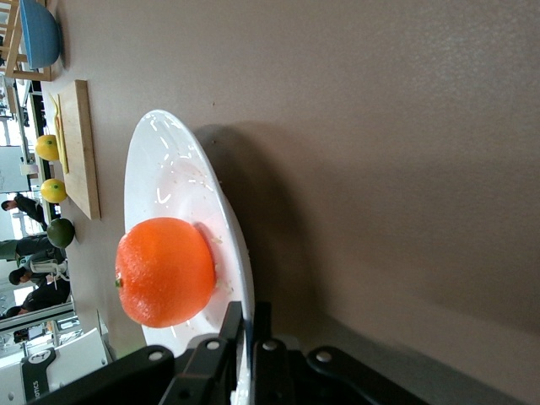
the orange @ (165, 272), width
It may not be in the frame, in which case answer "missing". Approx. 6.0 centimeters.
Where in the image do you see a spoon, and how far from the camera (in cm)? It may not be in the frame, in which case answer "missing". missing
Locate a plate with one point. It may not be in the frame, in which case answer "missing". (165, 168)
